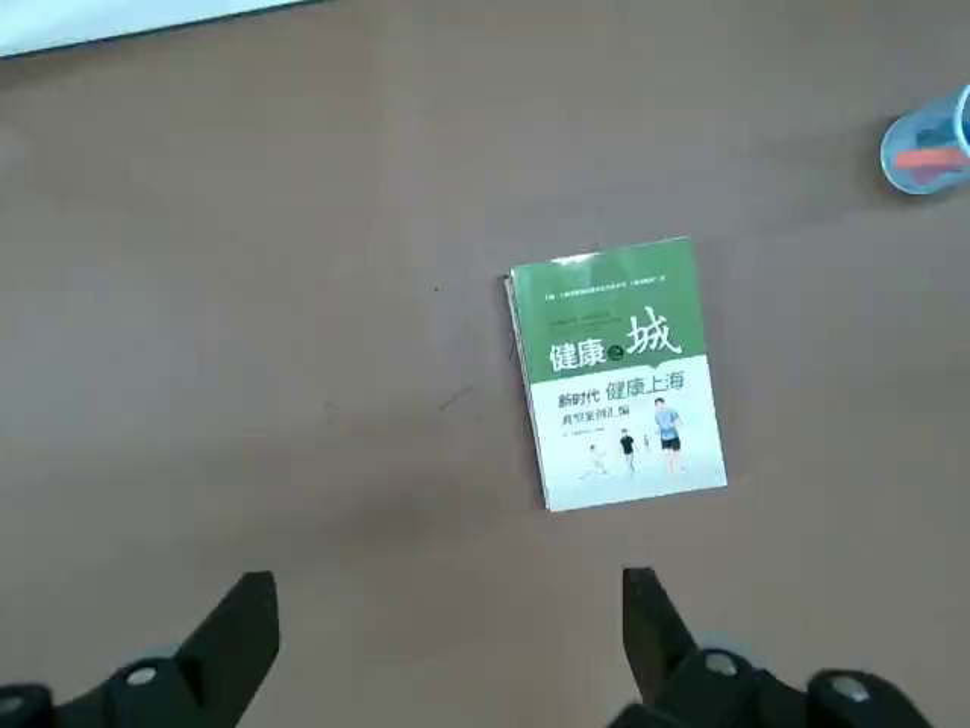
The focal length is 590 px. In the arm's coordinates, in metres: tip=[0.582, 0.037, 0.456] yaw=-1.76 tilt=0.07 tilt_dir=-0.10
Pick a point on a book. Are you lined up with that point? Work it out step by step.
Book: pixel (608, 326)
Going straight down, the gripper lands at: (483, 401)
Gap right in the image ≈ 0.120 m
Gap up in the image ≈ 0.075 m
Image right, in the arm's axes = (cos(yaw), sin(yaw)) = (cos(-1.76), sin(-1.76)) = (-0.188, -0.982)
Image up, in the arm's axes = (-sin(yaw), cos(yaw)) = (0.982, -0.188)
Move = gap right × image right + gap up × image up = 0.120 × (-0.188, -0.982) + 0.075 × (0.982, -0.188) = (0.051, -0.132) m
New position = tip + move = (0.582, 0.037) + (0.051, -0.132) = (0.633, -0.095) m
Length of the move = √(0.051² + (-0.132)²) = 0.142 m
Lined up (within 0.02 m)? 0.142 ≥ 0.02, so no
